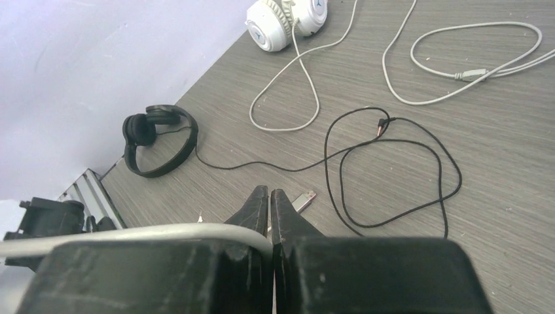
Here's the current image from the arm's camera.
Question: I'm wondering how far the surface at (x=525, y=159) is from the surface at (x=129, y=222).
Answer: 57.2 centimeters

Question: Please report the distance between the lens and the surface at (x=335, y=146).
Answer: 40.0 centimeters

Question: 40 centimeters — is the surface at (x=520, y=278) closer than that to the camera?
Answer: yes

